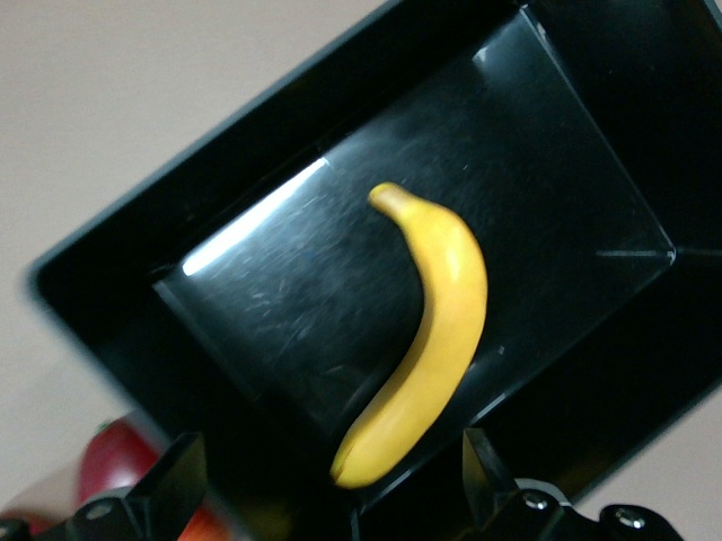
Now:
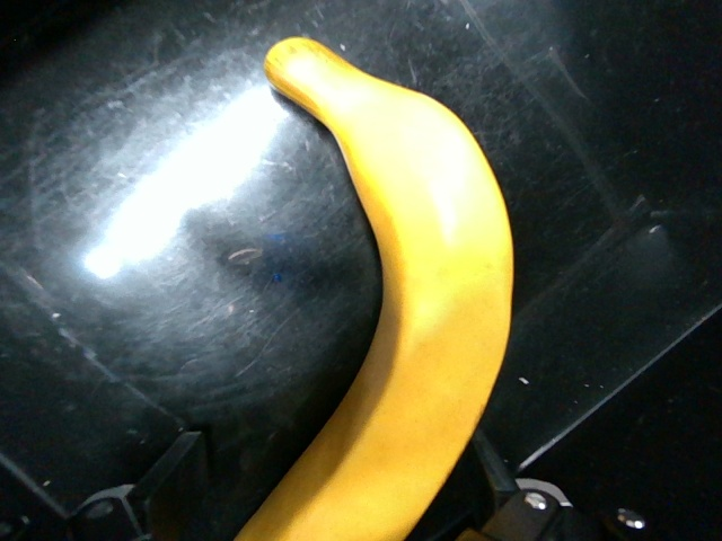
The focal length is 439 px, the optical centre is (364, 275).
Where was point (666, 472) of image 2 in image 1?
[572, 394]
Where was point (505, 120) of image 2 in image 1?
[486, 212]
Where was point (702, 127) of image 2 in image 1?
[596, 212]
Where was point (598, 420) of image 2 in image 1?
[545, 375]
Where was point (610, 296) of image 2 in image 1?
[549, 304]
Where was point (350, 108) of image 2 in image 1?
[409, 216]
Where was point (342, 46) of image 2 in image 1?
[402, 181]
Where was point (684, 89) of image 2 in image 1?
[583, 192]
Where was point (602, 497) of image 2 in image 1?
[541, 410]
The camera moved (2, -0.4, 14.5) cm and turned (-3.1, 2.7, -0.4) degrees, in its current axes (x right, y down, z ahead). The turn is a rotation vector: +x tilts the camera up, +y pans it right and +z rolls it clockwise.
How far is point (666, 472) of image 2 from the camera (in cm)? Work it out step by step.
In image 1: (572, 394)
Lens distortion: small
Corrected for the turn = (572, 394) rotated by (3.1, -2.7, 0.4) degrees = (544, 368)
Disparity in x = 544 - 666 = -122 px
Pixels from centre = 544 - 364 = 180 px
Depth = (focal length * move right - pixels from centre * move ahead) / disparity = (439 * 2 - 180 * 14.5) / (-122) = (878 - 2610) / (-122) = -1732 / (-122) = 14.2 cm
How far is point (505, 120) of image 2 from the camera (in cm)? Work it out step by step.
In image 1: (486, 212)
Lens distortion: small
Corrected for the turn = (486, 212) rotated by (3.1, -2.7, 0.4) degrees = (466, 189)
Disparity in y = 189 - 120 = 69 px
Pixels from centre = 189 - 275 = -86 px
Depth = (focal length * move down - pixels from centre * move ahead) / disparity = (439 * (-0.4) - (-86) * 14.5) / 69 = (-175.6 - (-1247)) / 69 = 1071.4 / 69 = 15.5 cm
